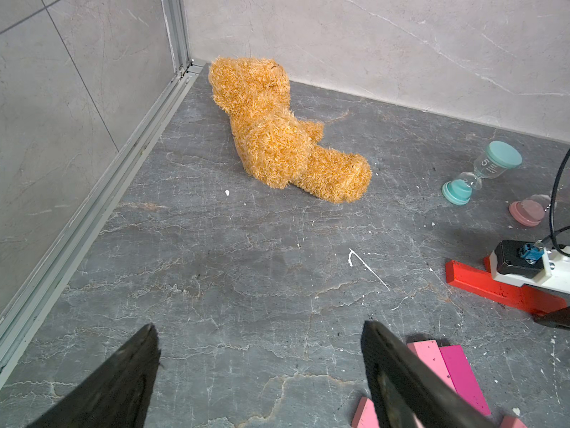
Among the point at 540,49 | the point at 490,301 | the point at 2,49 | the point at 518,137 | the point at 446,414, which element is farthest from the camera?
the point at 518,137

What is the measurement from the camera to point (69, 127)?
1.011 feet

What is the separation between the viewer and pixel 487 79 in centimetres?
52.0

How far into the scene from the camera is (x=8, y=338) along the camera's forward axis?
0.813 feet

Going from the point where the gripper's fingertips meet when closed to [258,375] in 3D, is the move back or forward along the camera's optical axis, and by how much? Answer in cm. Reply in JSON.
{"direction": "forward", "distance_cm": 16.2}

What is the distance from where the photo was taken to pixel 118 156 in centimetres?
41.8

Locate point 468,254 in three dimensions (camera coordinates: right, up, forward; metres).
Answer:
(0.270, -0.056, 0.384)

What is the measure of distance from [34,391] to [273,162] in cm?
31.2

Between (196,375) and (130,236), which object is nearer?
(196,375)

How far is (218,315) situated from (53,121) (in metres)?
0.321

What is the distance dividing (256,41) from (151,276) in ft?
1.606

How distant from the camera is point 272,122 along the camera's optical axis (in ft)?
0.747

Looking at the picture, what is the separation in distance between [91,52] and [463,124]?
2.316 ft

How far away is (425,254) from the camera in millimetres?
371

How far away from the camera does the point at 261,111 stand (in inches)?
13.13

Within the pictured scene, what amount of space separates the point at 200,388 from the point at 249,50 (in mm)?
582

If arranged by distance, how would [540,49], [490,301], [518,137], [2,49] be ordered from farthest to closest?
[518,137] → [540,49] → [490,301] → [2,49]

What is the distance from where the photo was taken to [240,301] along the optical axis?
0.951 ft

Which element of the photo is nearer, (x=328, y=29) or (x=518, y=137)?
(x=328, y=29)

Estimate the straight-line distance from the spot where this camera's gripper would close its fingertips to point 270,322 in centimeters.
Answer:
20.3

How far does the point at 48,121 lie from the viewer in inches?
10.85

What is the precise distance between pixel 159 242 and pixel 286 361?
20.9cm

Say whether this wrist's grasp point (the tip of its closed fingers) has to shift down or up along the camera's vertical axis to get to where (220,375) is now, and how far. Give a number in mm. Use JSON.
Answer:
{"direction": "down", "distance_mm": 112}

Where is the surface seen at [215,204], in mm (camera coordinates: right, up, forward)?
(-105, 14, 348)

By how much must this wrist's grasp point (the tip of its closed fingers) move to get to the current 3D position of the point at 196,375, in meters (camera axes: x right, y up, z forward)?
(-0.085, -0.111, 0.150)

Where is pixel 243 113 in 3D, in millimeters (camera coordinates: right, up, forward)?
(-60, 133, 328)

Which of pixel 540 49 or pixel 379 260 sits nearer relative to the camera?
pixel 379 260
